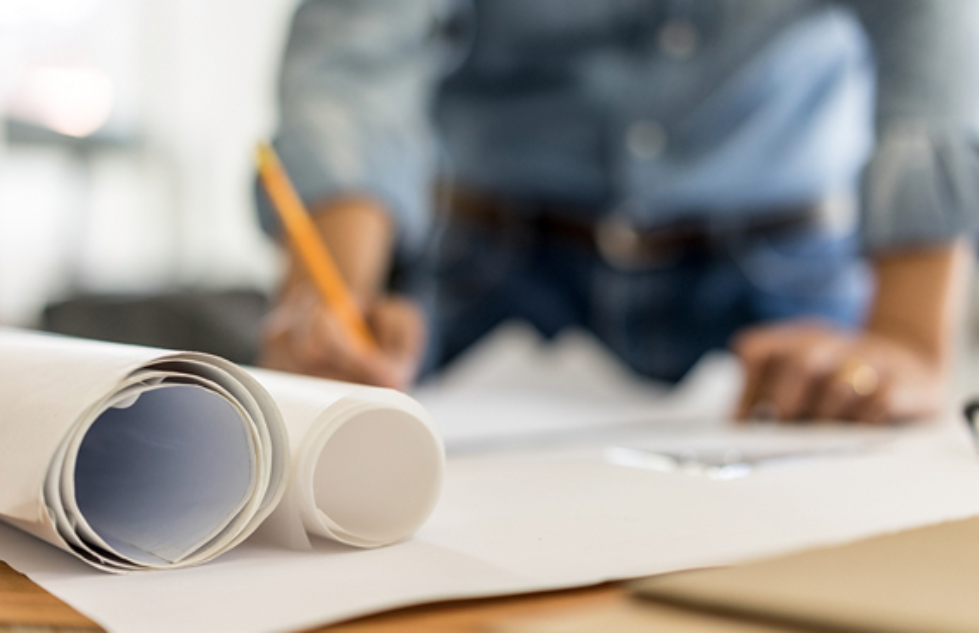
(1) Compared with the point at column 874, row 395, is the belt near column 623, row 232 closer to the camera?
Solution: Nope.
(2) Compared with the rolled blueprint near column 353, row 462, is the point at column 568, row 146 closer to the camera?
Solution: Nope.
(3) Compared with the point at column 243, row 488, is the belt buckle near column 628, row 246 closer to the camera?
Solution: Nope.
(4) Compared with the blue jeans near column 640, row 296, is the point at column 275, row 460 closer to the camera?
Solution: Yep.
